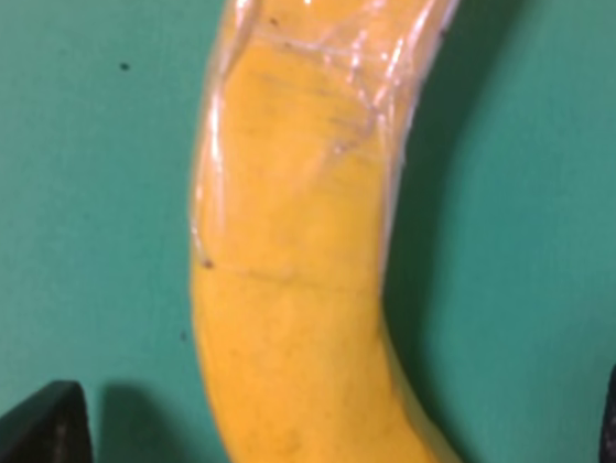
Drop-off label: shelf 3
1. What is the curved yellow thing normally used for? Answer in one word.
Eating
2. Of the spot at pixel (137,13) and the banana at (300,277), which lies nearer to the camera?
The banana at (300,277) is closer.
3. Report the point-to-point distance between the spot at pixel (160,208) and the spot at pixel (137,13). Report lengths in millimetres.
Somewhere around 36 mm.
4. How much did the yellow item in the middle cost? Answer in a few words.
Can't tell from the photo.
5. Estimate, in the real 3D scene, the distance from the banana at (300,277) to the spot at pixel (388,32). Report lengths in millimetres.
About 38 mm apart.
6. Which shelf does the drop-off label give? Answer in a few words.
Shelf 3
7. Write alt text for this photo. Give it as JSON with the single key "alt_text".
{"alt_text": "A curved yellow banana, partly wrapped in clear plastic, on a green surface"}
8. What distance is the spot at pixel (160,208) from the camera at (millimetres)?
The camera is 131 mm from the spot at pixel (160,208).
